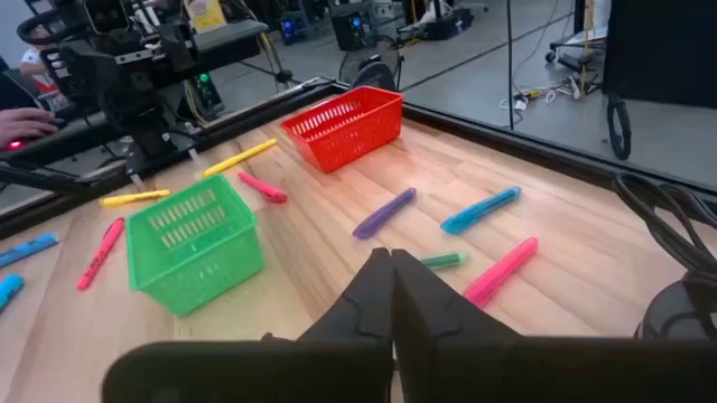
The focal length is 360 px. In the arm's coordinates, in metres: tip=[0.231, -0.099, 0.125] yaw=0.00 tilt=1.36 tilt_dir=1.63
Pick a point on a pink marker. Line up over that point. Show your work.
Pink marker: at (484, 287)
Going straight down, the gripper lands: below the image
Offset right in the image ≈ 0.050 m
Offset up in the image ≈ 0.106 m
Image right, in the arm's axes = (cos(yaw), sin(yaw)) = (cos(0.00), sin(0.00)) = (1.000, 0.000)
Image up, in the arm's axes = (-sin(yaw), cos(yaw)) = (0.000, 1.000)
Move = offset right × image right + offset up × image up = 0.050 × (1.000, 0.000) + 0.106 × (0.000, 1.000) = (0.050, 0.106) m
Target = tip + move = (0.231, -0.099) + (0.050, 0.106) = (0.281, 0.007) m
Distance to move = √(0.050² + 0.106²) = 0.117 m
Lined up before the move (within 0.02 m)? 0.117 ≥ 0.02, so no
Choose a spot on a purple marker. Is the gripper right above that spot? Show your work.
Purple marker: at (372, 224)
Going straight down, the gripper lands: below the image
Offset right in the image ≈ -0.030 m
Offset up in the image ≈ 0.209 m
Image right, in the arm's axes = (cos(yaw), sin(yaw)) = (cos(0.00), sin(0.00)) = (1.000, 0.000)
Image up, in the arm's axes = (-sin(yaw), cos(yaw)) = (0.000, 1.000)
Move = offset right × image right + offset up × image up = -0.030 × (1.000, 0.000) + 0.209 × (0.000, 1.000) = (-0.030, 0.209) m
Target = tip + move = (0.231, -0.099) + (-0.030, 0.209) = (0.201, 0.110) m
Distance to move = √((-0.030)² + 0.209²) = 0.211 m
Lined up (within 0.02 m)? 0.211 ≥ 0.02, so no
